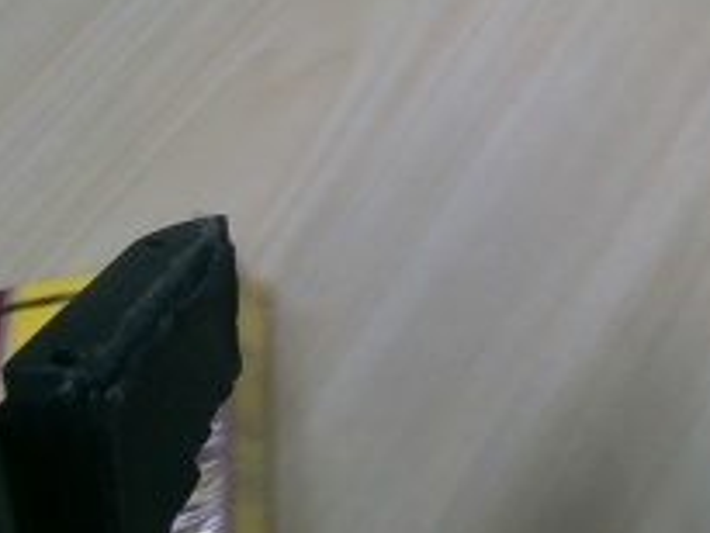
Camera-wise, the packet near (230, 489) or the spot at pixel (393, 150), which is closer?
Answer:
the packet near (230, 489)
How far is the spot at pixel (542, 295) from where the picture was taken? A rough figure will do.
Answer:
16 cm
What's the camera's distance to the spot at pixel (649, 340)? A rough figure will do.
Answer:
15 cm
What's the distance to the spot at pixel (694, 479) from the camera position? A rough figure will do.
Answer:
14 cm
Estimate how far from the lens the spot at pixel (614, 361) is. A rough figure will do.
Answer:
15 cm
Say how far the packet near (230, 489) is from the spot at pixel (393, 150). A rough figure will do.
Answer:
9 cm
